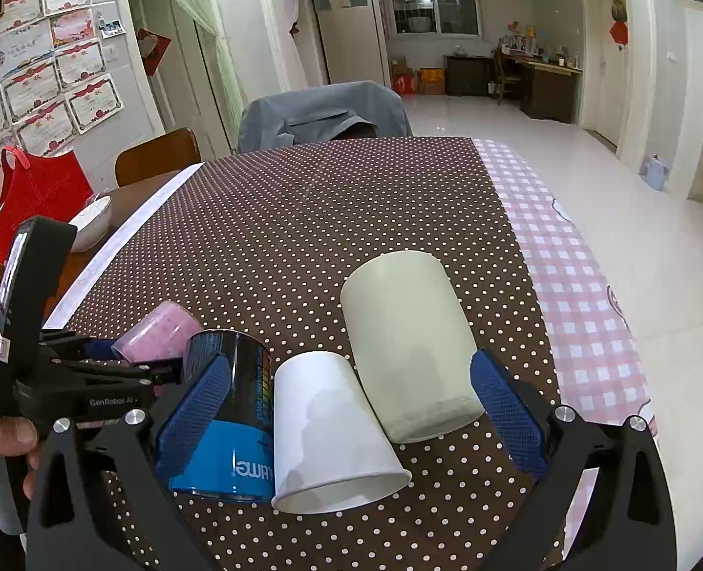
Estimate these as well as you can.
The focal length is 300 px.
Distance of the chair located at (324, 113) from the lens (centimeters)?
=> 74.2 cm
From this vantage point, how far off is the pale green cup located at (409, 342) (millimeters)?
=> 156 mm
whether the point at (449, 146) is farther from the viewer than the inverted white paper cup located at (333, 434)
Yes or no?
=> yes
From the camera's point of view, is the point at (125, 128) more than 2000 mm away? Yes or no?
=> no
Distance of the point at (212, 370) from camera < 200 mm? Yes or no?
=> yes
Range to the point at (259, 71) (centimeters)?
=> 171.9 cm
